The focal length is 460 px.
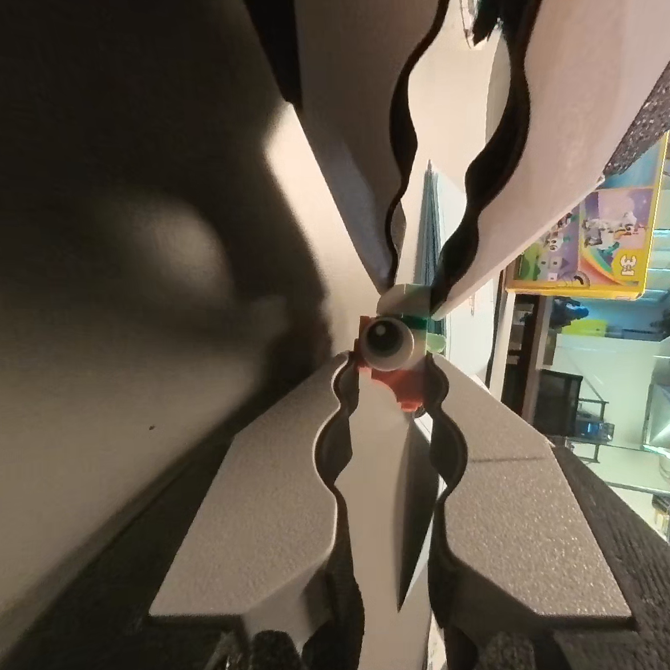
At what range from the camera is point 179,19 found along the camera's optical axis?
0.306 feet

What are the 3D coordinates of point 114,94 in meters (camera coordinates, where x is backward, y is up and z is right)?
(-0.082, 0.036, -0.033)

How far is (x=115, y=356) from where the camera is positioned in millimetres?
83

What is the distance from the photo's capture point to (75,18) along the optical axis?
0.253ft

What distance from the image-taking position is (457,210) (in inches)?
10.75

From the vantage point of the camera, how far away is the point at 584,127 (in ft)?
0.281

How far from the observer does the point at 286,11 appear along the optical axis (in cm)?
8.7

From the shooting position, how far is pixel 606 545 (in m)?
0.064

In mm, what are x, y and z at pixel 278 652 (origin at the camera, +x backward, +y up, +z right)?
(-55, -41, -7)

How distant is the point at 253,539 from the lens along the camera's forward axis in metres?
0.073

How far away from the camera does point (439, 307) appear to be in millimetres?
135

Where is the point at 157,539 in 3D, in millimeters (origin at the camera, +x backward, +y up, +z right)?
(-75, -34, -28)
